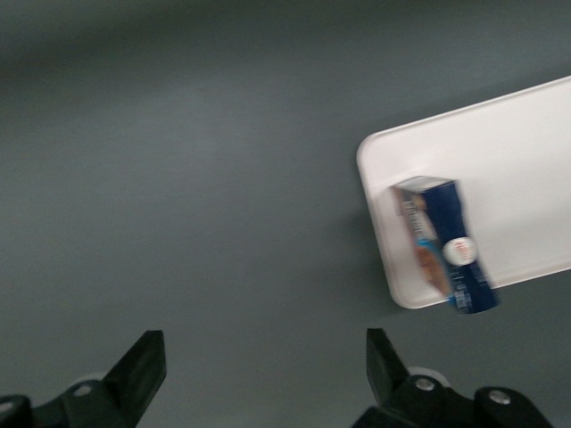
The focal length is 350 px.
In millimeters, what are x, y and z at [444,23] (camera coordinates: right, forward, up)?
(196, 429, 244)

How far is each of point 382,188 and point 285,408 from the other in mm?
359

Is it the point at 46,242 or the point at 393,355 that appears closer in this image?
the point at 393,355

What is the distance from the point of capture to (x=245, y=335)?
50.7 centimetres

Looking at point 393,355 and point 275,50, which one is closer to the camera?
point 393,355

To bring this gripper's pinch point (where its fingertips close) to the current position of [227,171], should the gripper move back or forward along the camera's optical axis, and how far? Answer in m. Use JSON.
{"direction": "forward", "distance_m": 0.299}

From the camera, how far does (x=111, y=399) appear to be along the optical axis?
0.102 m

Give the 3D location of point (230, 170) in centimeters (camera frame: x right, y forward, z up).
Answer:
(-7.7, 46.2, 6.4)

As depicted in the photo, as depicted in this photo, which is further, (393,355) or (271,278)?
(271,278)

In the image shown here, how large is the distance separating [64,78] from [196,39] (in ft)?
0.598

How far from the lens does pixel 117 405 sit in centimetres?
10.9

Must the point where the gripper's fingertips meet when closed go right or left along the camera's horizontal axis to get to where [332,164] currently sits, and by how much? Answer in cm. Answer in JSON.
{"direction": "right", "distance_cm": 7.1}

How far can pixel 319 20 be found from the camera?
0.434m

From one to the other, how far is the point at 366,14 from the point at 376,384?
0.445 metres

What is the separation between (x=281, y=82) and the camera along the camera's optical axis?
0.443 m

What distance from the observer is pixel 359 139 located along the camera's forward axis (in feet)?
1.480

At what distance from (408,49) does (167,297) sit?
0.466 metres

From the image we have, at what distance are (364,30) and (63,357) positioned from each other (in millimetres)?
623

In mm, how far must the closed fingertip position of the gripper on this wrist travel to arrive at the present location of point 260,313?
349

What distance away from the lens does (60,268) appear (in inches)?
19.37

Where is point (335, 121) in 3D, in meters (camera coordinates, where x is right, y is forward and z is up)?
(0.062, 0.448, 0.126)

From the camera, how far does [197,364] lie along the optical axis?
1.690ft

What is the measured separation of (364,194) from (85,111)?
387 mm

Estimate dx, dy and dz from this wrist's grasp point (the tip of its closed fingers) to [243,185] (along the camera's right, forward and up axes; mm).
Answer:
(-48, 303, 97)

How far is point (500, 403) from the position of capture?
91 mm
